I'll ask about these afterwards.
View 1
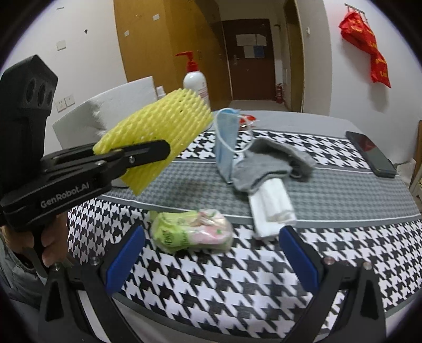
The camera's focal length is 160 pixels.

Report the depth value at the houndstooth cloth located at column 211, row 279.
About 12.9cm.
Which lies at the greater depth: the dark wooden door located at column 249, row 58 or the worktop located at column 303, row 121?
The dark wooden door.
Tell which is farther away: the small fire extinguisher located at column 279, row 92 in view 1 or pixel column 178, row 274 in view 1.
The small fire extinguisher located at column 279, row 92 in view 1.
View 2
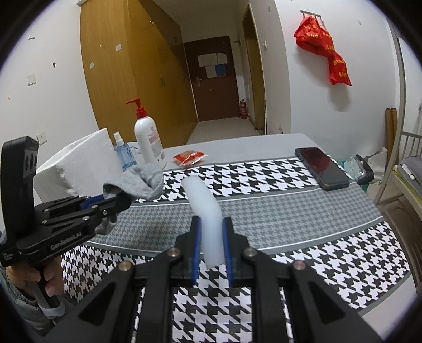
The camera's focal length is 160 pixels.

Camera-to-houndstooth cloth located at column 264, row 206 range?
About 25.7cm.
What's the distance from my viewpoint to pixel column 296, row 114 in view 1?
About 41.0cm.
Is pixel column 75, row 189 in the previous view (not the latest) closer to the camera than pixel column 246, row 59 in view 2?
Yes.
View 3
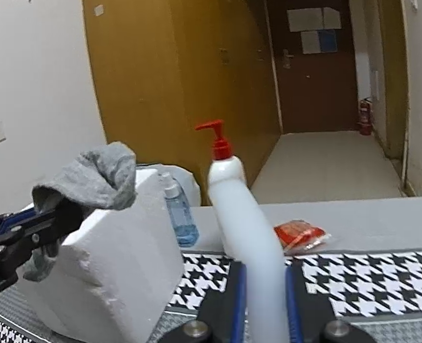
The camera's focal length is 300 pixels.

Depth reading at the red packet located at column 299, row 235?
About 40.8cm.
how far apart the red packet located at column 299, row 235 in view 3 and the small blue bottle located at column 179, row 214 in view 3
About 19.6cm.
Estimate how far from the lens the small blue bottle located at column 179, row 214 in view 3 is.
About 48.8cm.
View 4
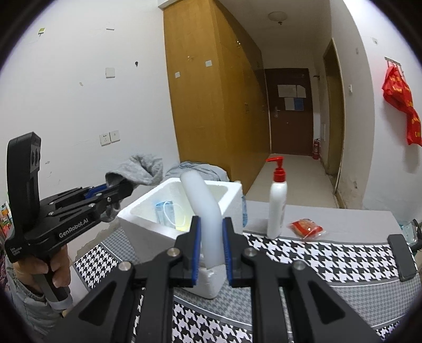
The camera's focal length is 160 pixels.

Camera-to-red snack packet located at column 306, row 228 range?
About 34.2cm.
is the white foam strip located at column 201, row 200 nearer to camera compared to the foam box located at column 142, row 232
Yes.
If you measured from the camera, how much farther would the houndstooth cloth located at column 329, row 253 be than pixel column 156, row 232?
About 7.0cm.
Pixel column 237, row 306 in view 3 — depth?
About 8.5cm.
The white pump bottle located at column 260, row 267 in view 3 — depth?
About 11.0cm.
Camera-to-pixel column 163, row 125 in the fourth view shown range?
About 149.4cm.
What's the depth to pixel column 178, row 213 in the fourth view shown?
About 38.5cm.
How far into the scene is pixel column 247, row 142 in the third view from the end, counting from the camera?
About 47.8cm.
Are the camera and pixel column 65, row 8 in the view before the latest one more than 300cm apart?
No.
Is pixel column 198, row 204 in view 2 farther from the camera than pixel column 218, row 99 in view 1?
No.
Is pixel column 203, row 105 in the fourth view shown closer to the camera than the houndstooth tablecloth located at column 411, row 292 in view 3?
No.
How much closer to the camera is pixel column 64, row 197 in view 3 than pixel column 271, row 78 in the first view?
276.2cm.
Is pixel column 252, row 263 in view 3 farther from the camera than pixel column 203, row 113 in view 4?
No.
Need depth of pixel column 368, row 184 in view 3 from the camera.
About 212.9cm.
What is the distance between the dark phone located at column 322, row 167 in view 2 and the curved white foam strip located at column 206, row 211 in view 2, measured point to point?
About 30.6cm.
